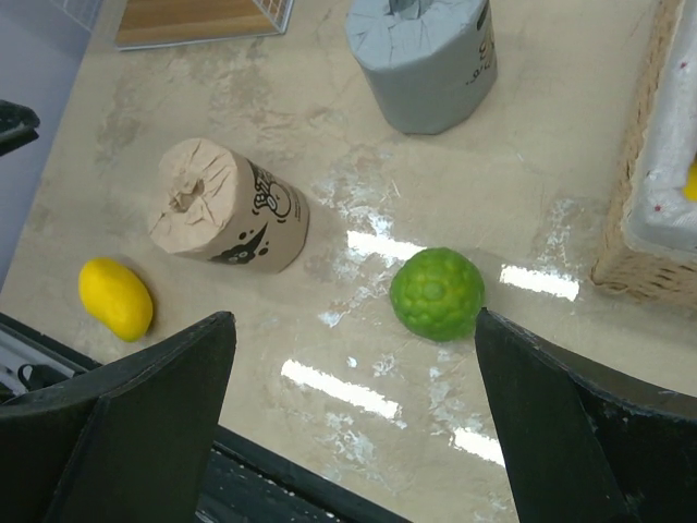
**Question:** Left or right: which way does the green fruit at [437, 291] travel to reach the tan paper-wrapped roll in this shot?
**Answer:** left

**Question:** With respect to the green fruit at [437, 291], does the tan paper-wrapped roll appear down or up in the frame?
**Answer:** up

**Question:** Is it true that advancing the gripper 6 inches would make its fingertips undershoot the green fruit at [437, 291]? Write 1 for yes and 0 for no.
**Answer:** 0

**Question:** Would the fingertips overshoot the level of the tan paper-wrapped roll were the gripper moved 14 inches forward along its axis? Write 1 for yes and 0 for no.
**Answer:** 1

